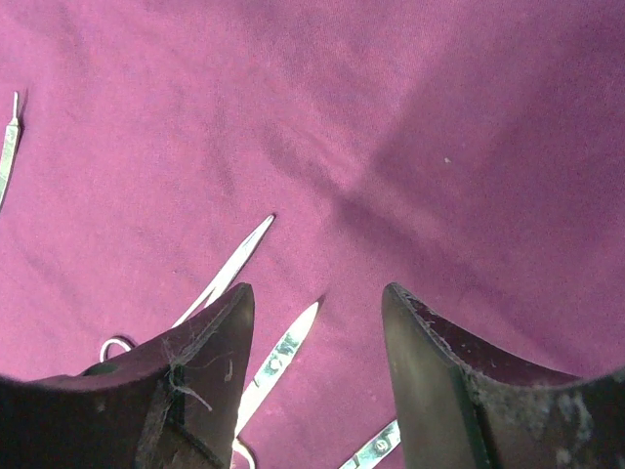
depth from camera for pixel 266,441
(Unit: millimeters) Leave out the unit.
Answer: 238
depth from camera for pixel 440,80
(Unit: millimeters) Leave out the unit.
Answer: 168
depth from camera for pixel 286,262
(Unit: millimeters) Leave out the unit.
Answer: 210
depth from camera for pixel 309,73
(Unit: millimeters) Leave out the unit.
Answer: 187
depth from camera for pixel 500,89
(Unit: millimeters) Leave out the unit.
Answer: 161
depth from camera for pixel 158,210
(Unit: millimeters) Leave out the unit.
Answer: 232
